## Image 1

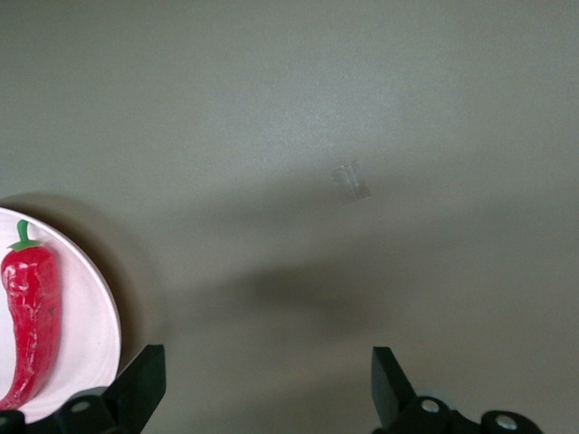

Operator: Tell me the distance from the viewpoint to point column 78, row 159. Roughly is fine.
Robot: Around 27cm.
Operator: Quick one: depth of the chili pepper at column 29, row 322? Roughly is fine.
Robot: Close to 26cm.
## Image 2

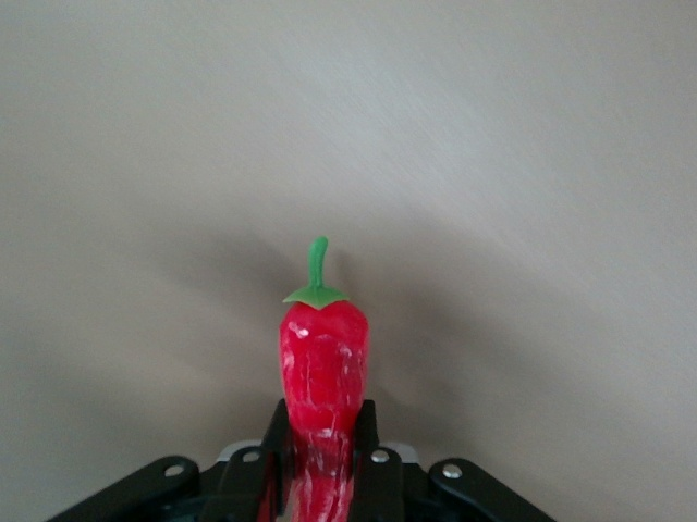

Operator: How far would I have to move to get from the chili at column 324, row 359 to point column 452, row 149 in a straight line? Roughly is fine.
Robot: Straight line: 10cm.
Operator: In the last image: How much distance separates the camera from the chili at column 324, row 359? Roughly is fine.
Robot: That's 13cm.
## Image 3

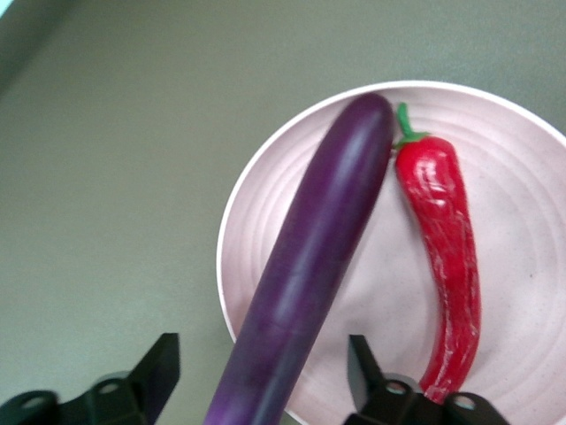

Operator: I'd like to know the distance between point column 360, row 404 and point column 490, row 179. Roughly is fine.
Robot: I'd say 13cm.
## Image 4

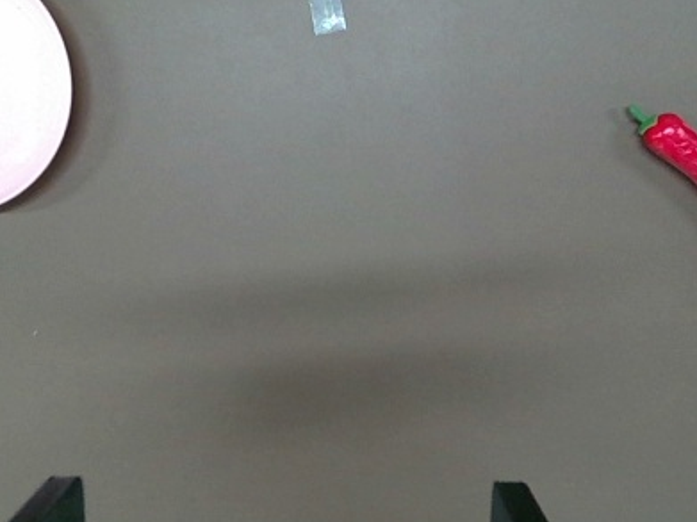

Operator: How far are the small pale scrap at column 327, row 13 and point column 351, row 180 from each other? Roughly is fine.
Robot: Just about 13cm.
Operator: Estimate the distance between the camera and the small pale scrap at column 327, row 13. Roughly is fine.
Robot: That's 52cm.
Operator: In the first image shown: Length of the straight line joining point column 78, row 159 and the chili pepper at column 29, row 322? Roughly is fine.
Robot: About 13cm.
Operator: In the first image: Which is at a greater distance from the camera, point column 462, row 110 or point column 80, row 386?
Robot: That would be point column 80, row 386.
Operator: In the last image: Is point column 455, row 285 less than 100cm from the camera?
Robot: yes
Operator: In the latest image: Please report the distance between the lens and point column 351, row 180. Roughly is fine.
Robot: 54cm from the camera.
